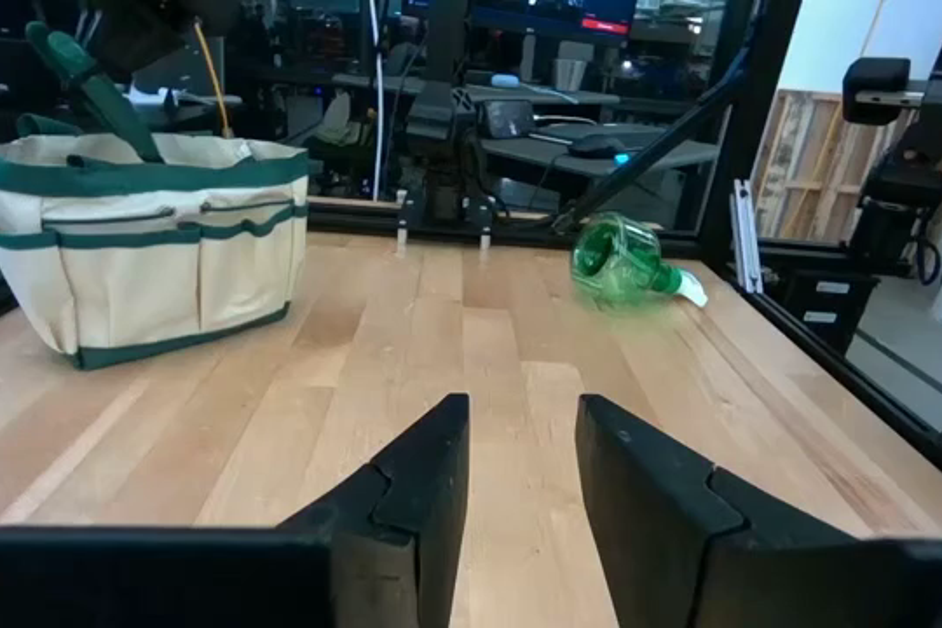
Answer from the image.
Centering the tool tip on the bag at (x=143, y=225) calls for a sideways translation of 23.4 cm to the left.
For the fingertips to be even with the bag, the arm must advance 28.6 cm.
